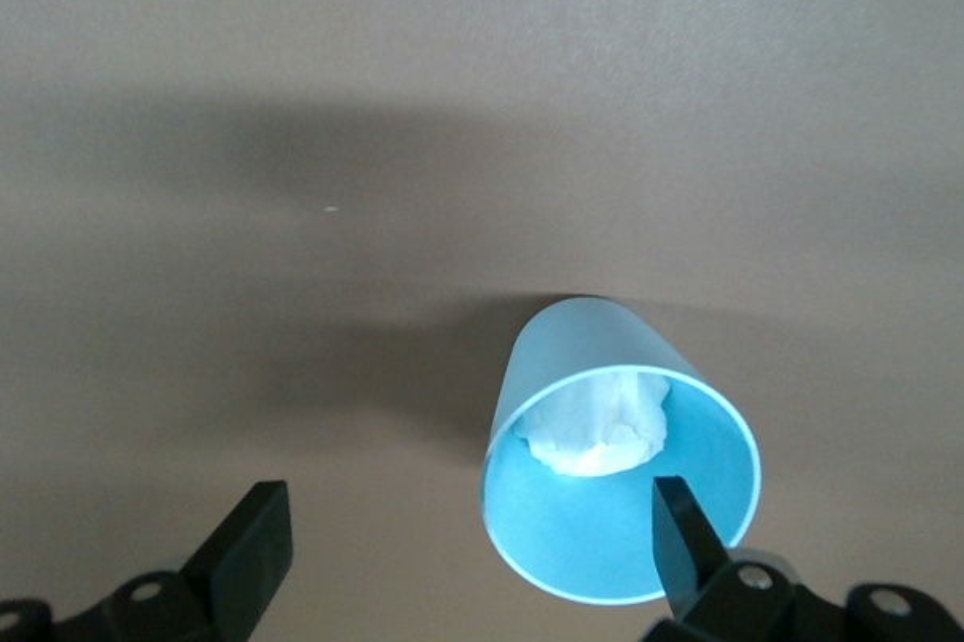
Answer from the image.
the blue cup at (576, 534) left or right of hand: Right.
the blue cup at (576, 534) depth along approach from fingertips: 2.6 cm.
